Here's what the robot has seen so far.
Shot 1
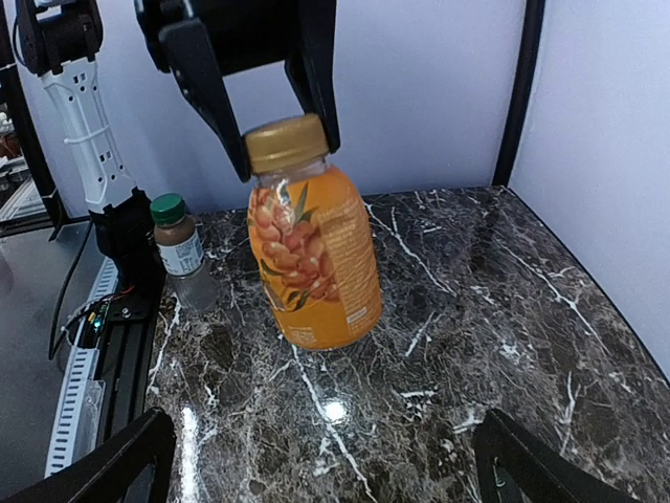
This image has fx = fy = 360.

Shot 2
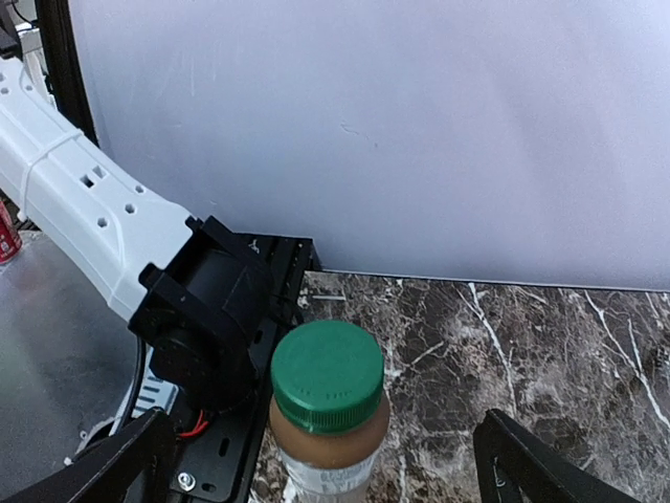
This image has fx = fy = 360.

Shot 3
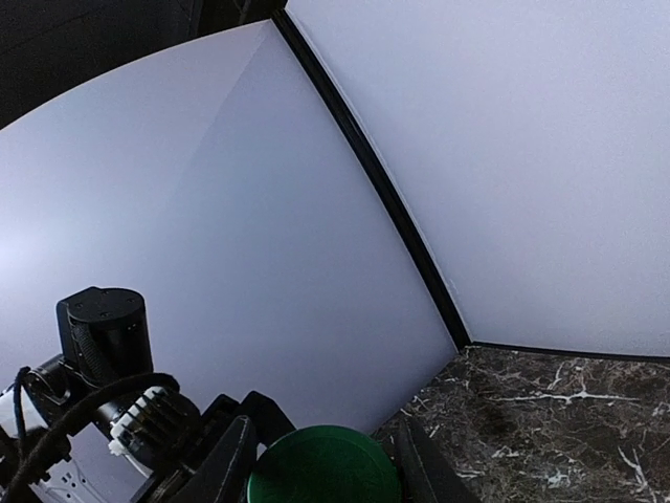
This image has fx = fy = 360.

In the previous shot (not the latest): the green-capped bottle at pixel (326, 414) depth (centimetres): 11.0
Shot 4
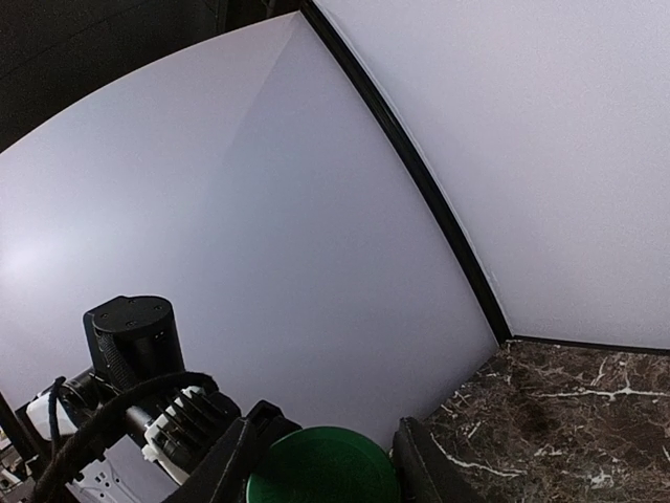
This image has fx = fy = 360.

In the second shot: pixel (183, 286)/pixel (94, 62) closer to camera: pixel (183, 286)
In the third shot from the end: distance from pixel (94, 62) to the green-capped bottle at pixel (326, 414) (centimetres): 44.6
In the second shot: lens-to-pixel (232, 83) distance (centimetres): 33.4
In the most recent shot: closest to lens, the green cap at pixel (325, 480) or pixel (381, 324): green cap at pixel (325, 480)
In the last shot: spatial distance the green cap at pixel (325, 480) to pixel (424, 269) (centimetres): 71.4
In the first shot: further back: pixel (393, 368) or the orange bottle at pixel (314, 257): pixel (393, 368)
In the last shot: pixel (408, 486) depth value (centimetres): 7.7
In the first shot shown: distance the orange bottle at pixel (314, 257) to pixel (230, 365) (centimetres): 30.3
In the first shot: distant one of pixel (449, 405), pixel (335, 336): pixel (449, 405)
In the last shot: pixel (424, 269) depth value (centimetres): 76.0
